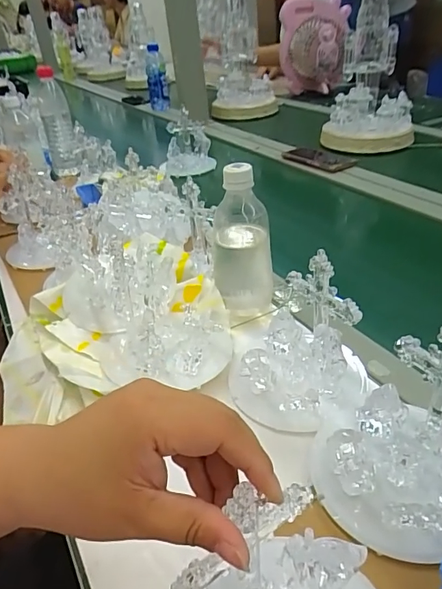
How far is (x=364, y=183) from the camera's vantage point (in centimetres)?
87.5

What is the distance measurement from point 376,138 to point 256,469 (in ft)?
3.291

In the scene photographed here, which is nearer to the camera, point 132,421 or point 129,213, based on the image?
point 132,421

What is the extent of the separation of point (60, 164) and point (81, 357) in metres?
0.738

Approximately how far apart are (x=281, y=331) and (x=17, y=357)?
0.296m

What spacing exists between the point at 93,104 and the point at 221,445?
2811mm

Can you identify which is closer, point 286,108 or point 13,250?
point 13,250

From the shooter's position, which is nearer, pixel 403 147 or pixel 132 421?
pixel 132 421

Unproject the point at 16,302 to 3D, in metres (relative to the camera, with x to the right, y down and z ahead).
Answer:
(-0.278, 0.011, 0.612)

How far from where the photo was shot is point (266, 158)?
106.3 cm

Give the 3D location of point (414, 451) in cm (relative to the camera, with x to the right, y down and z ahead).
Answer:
(14.3, 11.6, 33.3)

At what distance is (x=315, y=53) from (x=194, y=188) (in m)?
1.146

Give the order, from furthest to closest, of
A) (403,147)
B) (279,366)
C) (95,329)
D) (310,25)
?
1. (310,25)
2. (403,147)
3. (95,329)
4. (279,366)

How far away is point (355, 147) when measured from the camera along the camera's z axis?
3.450ft

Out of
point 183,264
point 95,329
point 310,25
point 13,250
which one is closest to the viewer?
point 95,329

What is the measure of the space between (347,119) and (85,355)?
2.827ft

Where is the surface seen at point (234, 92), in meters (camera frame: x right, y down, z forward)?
(0.044, -0.643, 1.434)

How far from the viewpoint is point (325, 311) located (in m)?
0.388

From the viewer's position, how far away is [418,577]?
0.936 feet

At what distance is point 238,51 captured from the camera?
1.496 meters

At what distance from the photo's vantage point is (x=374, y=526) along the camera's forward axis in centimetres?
31.2

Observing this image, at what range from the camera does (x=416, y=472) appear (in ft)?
1.069

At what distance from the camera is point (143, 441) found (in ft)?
0.644
